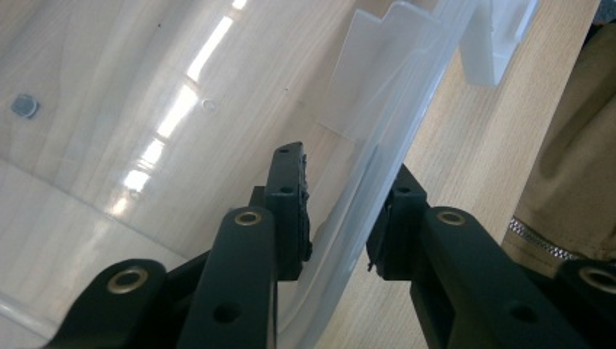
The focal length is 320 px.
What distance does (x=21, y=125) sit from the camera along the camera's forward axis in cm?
15.7

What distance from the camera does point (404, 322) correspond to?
15.7 cm

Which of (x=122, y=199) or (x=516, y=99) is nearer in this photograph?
(x=122, y=199)

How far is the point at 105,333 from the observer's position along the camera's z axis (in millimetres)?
48

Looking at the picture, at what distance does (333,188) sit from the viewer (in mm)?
163

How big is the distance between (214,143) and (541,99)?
0.606 feet

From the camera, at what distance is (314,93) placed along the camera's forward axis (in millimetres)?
169

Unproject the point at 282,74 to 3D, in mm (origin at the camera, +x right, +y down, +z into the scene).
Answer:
(-13, -53, 169)

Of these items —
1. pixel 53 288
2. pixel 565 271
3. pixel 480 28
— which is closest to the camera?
pixel 565 271

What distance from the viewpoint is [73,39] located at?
0.164 metres

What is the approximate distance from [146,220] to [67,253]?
39 mm

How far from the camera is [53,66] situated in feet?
0.531

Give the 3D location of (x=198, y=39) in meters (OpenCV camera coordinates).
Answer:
(-0.058, -0.072, 0.169)

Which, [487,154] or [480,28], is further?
[487,154]

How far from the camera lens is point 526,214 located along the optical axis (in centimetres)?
20.4

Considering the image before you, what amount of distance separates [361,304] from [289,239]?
0.094 m

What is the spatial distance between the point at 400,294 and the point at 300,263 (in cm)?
9.6

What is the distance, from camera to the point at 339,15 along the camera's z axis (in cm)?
17.6

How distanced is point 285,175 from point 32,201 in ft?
0.470

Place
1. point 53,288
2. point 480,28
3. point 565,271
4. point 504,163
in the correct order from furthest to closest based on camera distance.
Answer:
point 504,163
point 53,288
point 480,28
point 565,271

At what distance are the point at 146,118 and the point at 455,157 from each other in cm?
16.5

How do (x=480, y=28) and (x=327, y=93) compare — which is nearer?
(x=480, y=28)

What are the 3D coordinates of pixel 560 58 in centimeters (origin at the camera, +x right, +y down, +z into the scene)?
(14.9, -6.7, 18.3)
